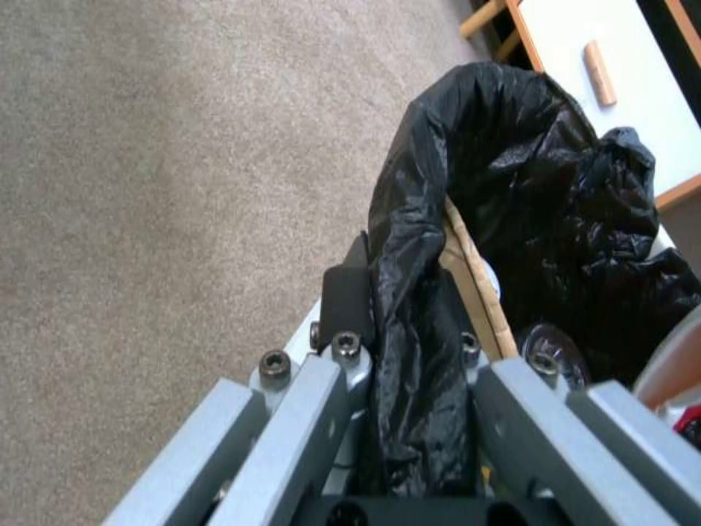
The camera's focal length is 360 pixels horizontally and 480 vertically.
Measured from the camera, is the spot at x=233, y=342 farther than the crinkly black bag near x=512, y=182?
yes
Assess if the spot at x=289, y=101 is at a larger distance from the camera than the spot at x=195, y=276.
yes
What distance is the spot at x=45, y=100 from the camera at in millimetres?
337
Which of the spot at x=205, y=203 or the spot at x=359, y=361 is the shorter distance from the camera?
spot at x=359, y=361
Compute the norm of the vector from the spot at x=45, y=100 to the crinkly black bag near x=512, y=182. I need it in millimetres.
416
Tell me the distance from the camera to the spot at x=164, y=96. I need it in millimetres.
414
